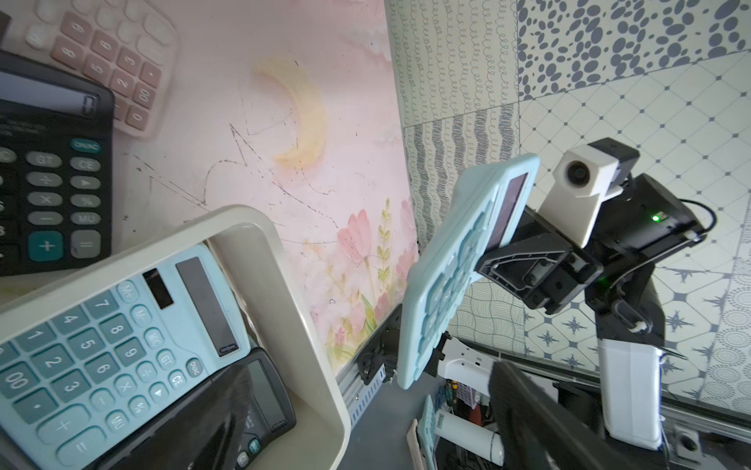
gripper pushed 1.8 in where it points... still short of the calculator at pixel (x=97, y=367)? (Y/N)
Y
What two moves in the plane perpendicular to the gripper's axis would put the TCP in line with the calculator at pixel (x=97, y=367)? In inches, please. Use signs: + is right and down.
-8.0, 3.4
